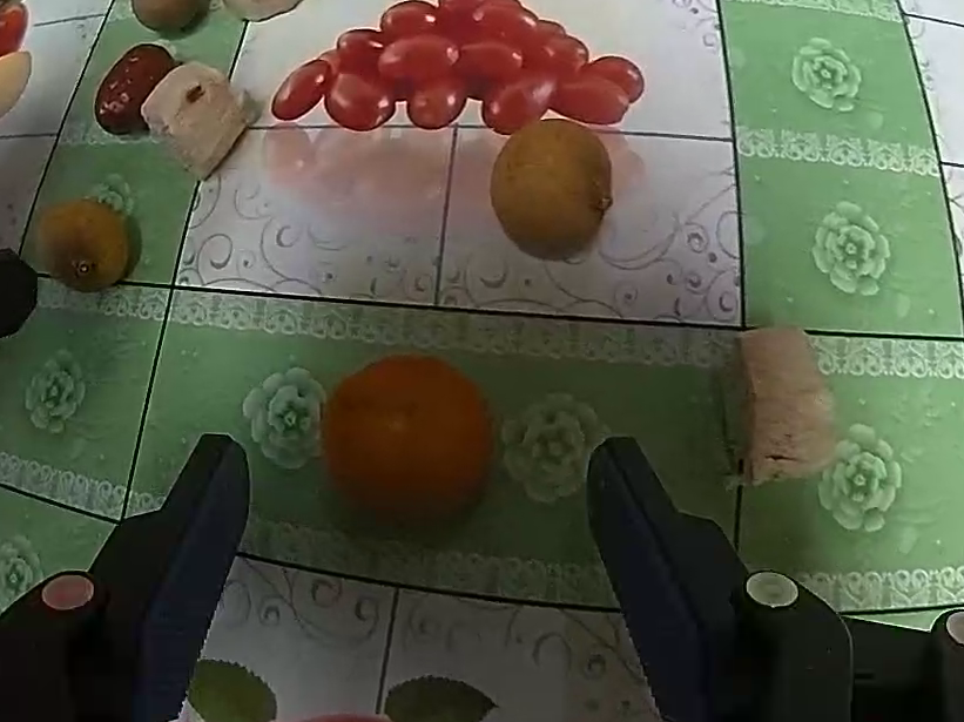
With the pale block @ (780, 422) as reference, answer right or left: where is the orange @ (408, 433) in the image?
Answer:
left
What is the camera-frame offset (left/right, up/down, forward/back) of the pale block @ (780, 422) relative to the brown fruit @ (551, 187)? Give it in millimeters.
Answer:
37 mm right, 43 mm down, 28 mm back
Compared to the brown fruit @ (551, 187), which way vertically is the orange @ (408, 433) in the image, down or up?
Answer:
down
Is the orange @ (408, 433) less broad than 80 mm?
Answer:
yes
Can you confirm whether the brown fruit @ (551, 187) is narrower than 12 mm?
Answer:
no
